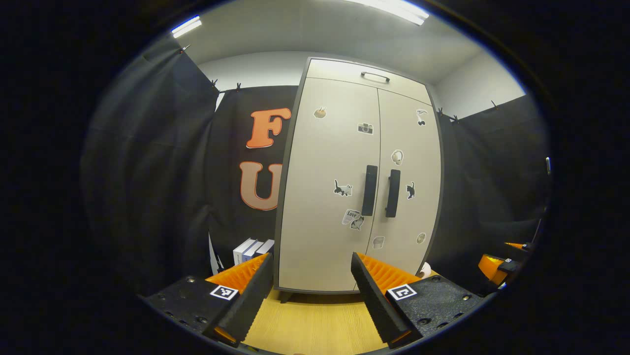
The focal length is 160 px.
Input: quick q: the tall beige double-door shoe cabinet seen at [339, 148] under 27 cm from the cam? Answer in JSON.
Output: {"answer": false}
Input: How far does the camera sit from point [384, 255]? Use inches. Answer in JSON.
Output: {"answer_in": 16.2}
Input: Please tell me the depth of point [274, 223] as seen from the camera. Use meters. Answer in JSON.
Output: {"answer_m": 0.871}
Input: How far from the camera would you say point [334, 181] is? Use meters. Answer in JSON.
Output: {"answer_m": 0.420}
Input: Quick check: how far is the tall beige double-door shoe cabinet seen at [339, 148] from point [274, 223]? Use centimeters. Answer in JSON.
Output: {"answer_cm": 66.4}
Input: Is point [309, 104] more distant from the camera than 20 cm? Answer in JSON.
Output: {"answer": true}
